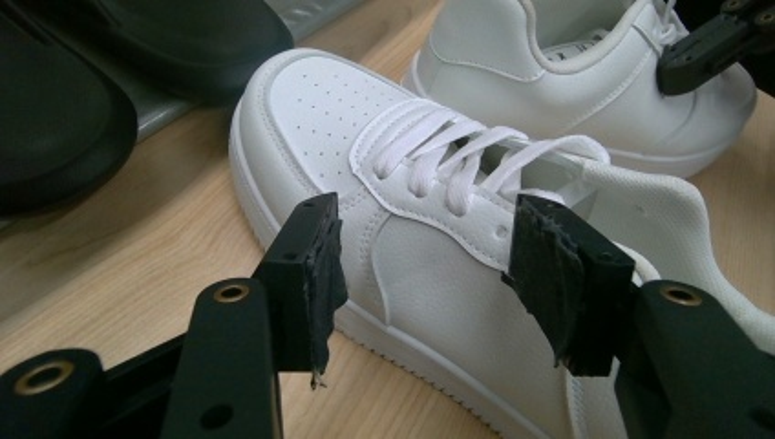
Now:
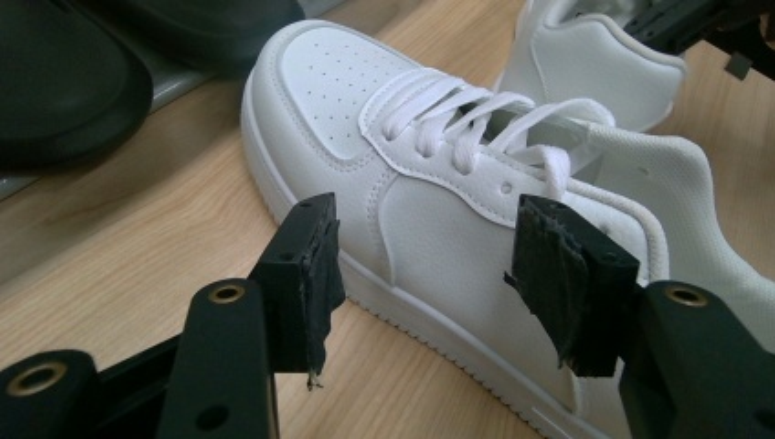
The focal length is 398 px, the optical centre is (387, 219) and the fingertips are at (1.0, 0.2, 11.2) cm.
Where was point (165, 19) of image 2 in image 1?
[148, 48]
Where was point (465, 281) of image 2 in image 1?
[459, 321]
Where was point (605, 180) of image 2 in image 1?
[599, 218]
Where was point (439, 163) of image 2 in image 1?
[432, 204]
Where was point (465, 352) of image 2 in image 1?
[461, 388]
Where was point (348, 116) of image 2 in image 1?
[338, 152]
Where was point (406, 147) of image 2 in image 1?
[399, 186]
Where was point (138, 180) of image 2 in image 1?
[124, 215]
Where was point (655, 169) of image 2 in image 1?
[651, 207]
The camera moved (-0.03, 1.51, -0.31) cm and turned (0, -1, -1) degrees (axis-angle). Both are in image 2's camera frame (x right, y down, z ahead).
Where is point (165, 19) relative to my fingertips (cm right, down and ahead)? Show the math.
Same point in image 1: (148, 48)
Lens distortion: small
Without the rotation = (148, 48) rotated by (0, 1, 1) degrees = (160, 46)
Shift in y = 46 - 19 = 27 px
Pixels from centre = 46 - 219 = -173 px
Depth = (focal length · move down - pixels from centre · move ahead) / shift = (398 · 1.51 - (-173) · (-0.31)) / 27 = (600.98 - 53.63) / 27 = 547.35 / 27 = 20.3 cm
Right of the camera ≈ -11.5 cm
Down from the camera ≈ -10.3 cm
From the fingertips = (right, down, depth) - fingertips = (-11.5, -10.3, 20.3) - (1.0, 0.2, 11.2) = (-12.5, -10.5, 9.1) cm
Would closing now pinch that exact spot? no
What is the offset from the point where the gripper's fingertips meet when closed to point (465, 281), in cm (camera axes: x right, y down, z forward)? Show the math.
Same point in image 1: (459, 321)
Lens distortion: small
Without the rotation = (459, 321) rotated by (0, 1, 1) degrees = (464, 323)
Shift in y = 323 - 281 = 42 px
Pixels from centre = 323 - 219 = 104 px
Depth = (focal length · move down - pixels from centre · move ahead) / shift = (398 · 1.51 - 104 · (-0.31)) / 42 = (600.98 - (-32.24)) / 42 = 633.22 / 42 = 15.1 cm
Right of the camera = (x - centre x) · depth / focal length = (465 - 387) · 15.1 / 398 = 3.0 cm
Down from the camera = (y - centre y) · depth / focal length = (281 - 219) · 15.1 / 398 = 2.4 cm
From the fingertips = (right, down, depth) - fingertips = (3.0, 2.4, 15.1) - (1.0, 0.2, 11.2) = (2.0, 2.2, 3.9) cm
Would closing now pinch that exact spot? no
